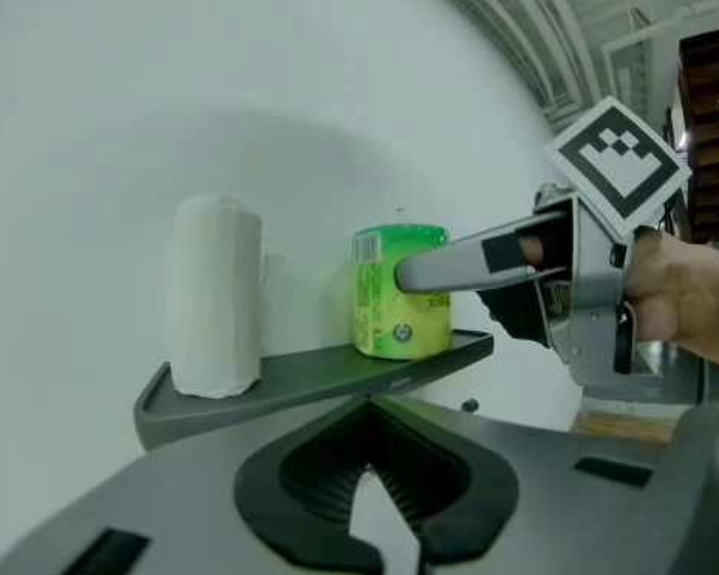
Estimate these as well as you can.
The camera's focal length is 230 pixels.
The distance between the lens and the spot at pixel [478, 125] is 449 millimeters.
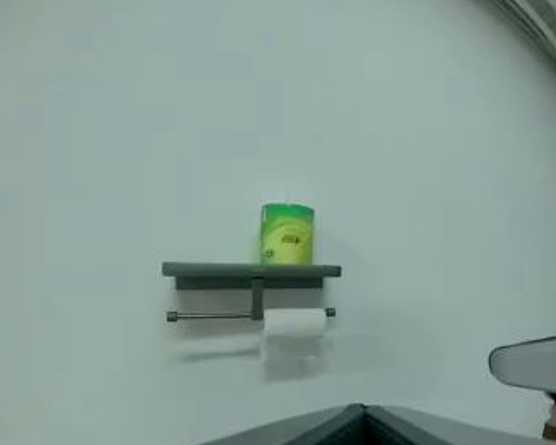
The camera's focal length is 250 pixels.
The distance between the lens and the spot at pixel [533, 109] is 830 millimeters.
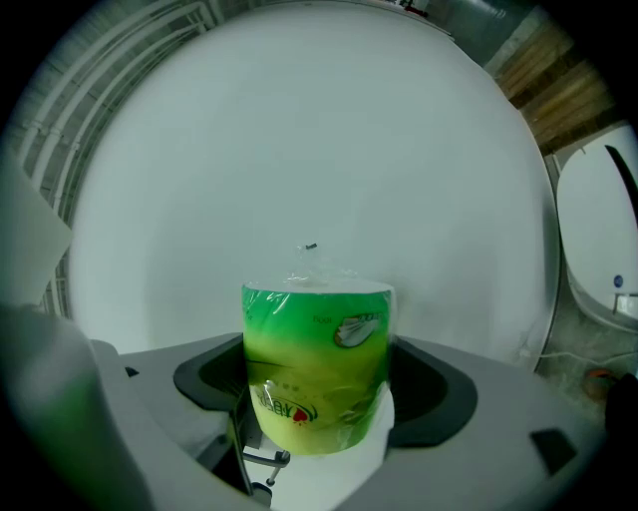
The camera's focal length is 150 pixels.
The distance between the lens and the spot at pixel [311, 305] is 66 millimeters.
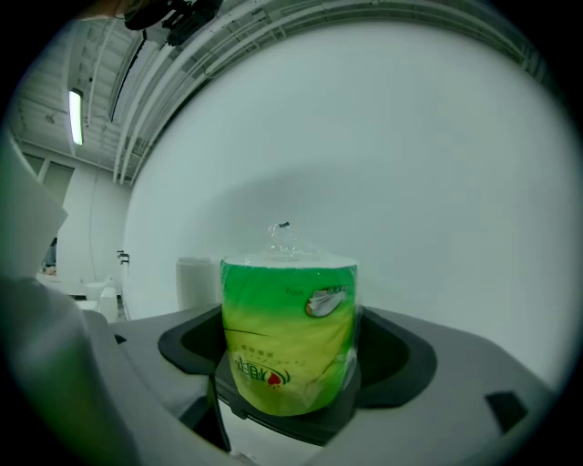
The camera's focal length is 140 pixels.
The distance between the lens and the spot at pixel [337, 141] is 158 millimeters.
